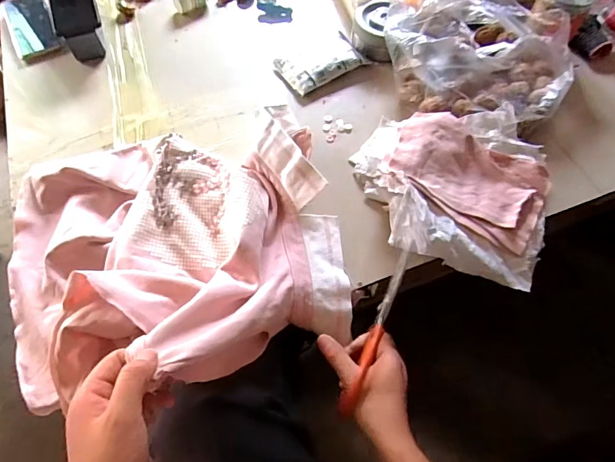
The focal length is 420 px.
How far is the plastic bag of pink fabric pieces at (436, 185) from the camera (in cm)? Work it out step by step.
Opposite edges: (354, 176), (548, 176)
Physical size ≈ 26.6 cm
Size in the image = 548 − 354 = 194 px
Distance = focal length × physical size ÷ size in the image = 420 × 26.6 ÷ 194 = 57.6 cm
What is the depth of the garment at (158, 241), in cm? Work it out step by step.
Opposite edges: (10, 302), (338, 221)
Physical size ≈ 38.6 cm
Size in the image = √((338 − 10)² + (302 − 221)²) = 338 px
Distance = focal length × physical size ÷ size in the image = 420 × 38.6 ÷ 338 = 48.0 cm
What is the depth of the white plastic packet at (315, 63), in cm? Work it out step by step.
Opposite edges: (280, 78), (350, 43)
Physical size ≈ 13.0 cm
Size in the image = √((350 − 280)² + (78 − 43)²) = 78 px
Distance = focal length × physical size ÷ size in the image = 420 × 13.0 ÷ 78 = 70.0 cm
